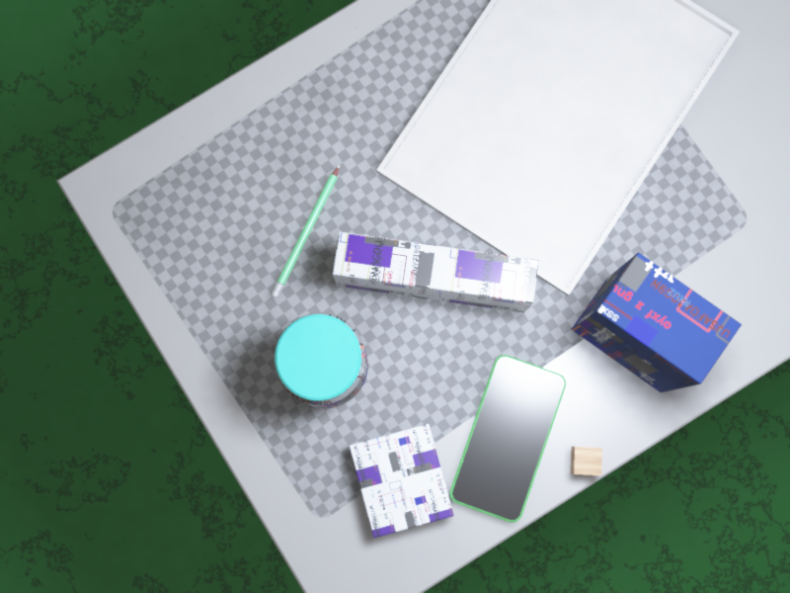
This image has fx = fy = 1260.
Which would the camera see as farther away: the box at [656, 326] or the tray at [555, 121]?
Answer:
the tray
Could you estimate how far the spot at pixel [696, 348] is from the camera, in mm? Roughly is fine.
Answer:
1005mm
Estimate how far from the lens the block at [586, 461] is. Report lengths in mm. Roughly is fine.
Answer:
1126mm
Estimate the true distance between the box at [656, 326] and the block at [586, 461]. Report lengths in mm. Roughly is fine.
Answer:
176mm
From where the camera stands, is the spot at pixel [575, 201] or the spot at pixel [703, 428] closer?
Answer:
the spot at pixel [575, 201]
Find the distance between the spot at pixel [306, 131] and the camera. Report lengths in mm. Roughly is fine.
Answer:
1189mm
Could you check which is nearer to the camera, the spot at pixel [70, 433] or the spot at pixel [701, 72]?
Answer:
the spot at pixel [701, 72]
